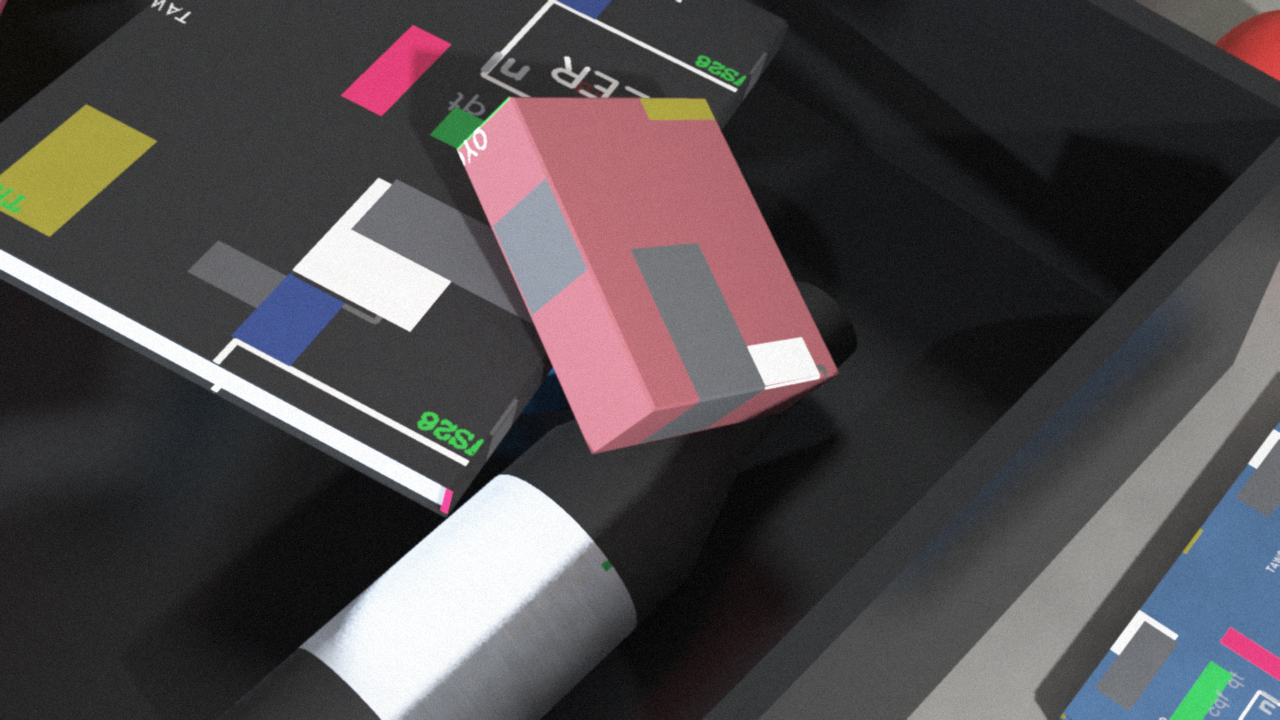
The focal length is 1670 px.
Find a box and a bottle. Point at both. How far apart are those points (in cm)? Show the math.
Box: pixel (644, 265), depth ≈ 44.0 cm
Bottle: pixel (526, 577), depth ≈ 45.5 cm
Difference in the image plane ≈ 9.0 cm
Depth difference = 45.5 − 44.0 = 1.5 cm
Total distance = √(difference in the image plane² + depth difference²) = √(9.0² + 1.5²) = 9.1 cm
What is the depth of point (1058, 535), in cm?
50.4
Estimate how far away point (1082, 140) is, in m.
0.53
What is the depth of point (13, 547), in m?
0.53
